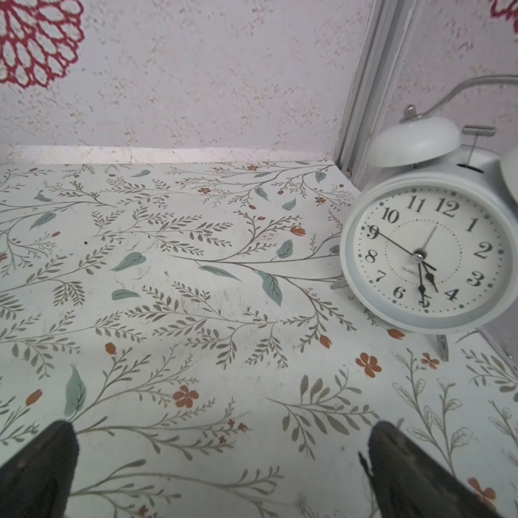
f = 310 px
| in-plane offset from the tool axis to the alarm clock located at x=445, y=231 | 138 mm to the right, then 21 mm up |
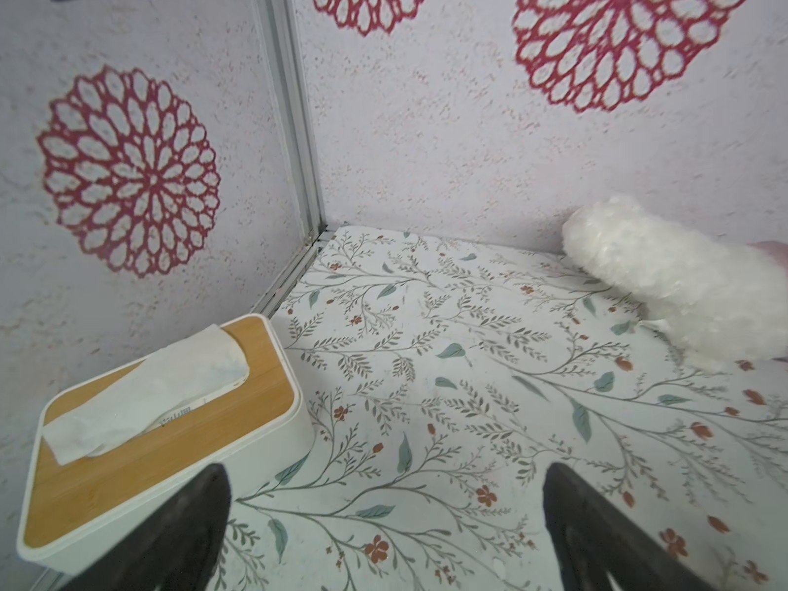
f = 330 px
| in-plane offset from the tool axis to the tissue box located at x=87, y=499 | 184 mm to the left, then 108 mm down |
